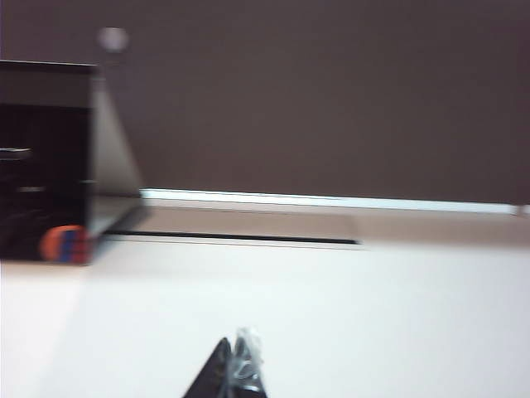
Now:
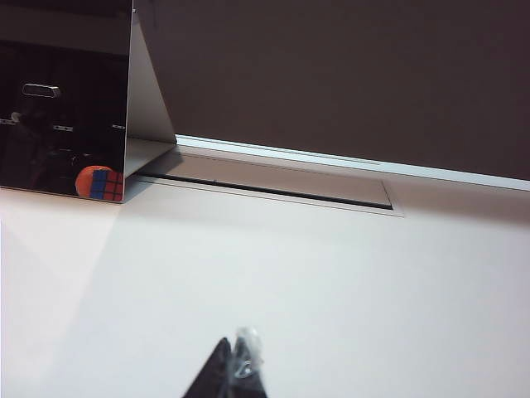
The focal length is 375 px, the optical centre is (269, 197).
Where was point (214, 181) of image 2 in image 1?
[185, 232]
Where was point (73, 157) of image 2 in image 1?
[40, 219]
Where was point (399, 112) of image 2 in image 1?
[355, 151]
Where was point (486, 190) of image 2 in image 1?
[445, 217]
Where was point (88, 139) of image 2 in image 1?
[54, 203]
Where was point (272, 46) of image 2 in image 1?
[231, 100]
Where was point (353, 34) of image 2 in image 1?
[305, 85]
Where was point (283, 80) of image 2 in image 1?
[245, 130]
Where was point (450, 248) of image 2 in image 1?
[414, 277]
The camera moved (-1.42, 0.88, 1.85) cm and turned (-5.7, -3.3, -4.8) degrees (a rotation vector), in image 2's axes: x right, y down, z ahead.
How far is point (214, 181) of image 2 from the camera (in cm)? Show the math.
In image 1: (185, 232)
Lens distortion: small
With the camera's turn undone = (185, 232) rotated by (5.7, 3.3, 4.8) degrees = (207, 188)
Shift in x = 207 − 214 = -7 px, too small to triangulate
Estimated depth ≈ 53.9 cm
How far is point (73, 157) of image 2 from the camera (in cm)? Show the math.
In image 1: (40, 219)
Lens distortion: small
With the camera's turn undone = (40, 219) rotated by (5.7, 3.3, 4.8) degrees = (69, 164)
Shift in y = 164 − 157 = 7 px, too small to triangulate
Estimated depth ≈ 44.6 cm
